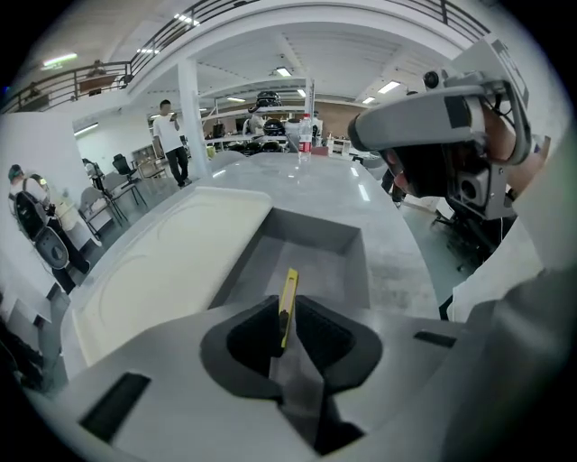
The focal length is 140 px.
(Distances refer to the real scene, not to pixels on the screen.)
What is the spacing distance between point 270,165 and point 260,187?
241mm

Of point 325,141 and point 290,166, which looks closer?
point 290,166

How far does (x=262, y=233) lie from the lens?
217mm

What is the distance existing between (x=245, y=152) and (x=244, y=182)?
2.262m

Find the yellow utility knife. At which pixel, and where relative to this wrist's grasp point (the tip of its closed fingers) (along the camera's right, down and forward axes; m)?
(290, 288), offset (-0.005, 0.014, 0.044)

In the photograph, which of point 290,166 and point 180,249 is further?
point 290,166

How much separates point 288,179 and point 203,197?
0.313m

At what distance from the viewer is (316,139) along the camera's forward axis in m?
4.352

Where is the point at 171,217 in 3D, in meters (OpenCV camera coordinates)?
(-0.157, -0.019, 0.150)

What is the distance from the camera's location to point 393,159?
9.0 cm

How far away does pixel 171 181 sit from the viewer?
2.418 meters

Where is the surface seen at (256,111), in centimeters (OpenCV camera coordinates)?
(-46.4, -174.2, 157.4)

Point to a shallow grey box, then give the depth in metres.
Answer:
(315, 232), 0.192 metres

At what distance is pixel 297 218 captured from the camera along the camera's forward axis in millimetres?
189

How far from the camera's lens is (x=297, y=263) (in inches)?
7.32

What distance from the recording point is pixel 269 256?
194 millimetres

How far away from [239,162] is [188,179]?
241.5 centimetres

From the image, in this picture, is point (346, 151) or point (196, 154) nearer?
point (196, 154)

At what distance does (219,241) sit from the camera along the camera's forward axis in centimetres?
12.7
